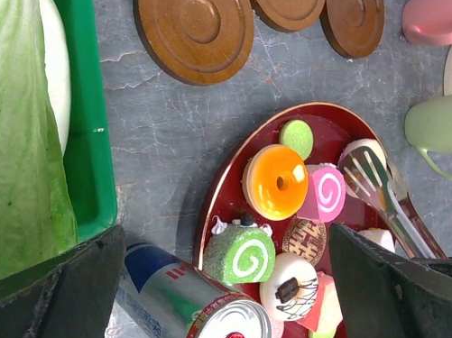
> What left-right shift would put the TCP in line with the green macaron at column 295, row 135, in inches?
It's 2.7 in right.
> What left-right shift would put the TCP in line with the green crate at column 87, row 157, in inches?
It's 3.2 in left.
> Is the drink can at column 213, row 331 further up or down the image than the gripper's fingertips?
In the image, the drink can at column 213, row 331 appears further down.
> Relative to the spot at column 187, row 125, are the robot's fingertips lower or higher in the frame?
The robot's fingertips are lower in the frame.
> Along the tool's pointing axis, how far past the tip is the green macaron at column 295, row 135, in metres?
Around 0.190 m forward.
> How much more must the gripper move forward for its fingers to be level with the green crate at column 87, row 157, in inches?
About 2.5 in.
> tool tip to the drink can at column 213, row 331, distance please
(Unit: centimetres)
About 5.7 cm.
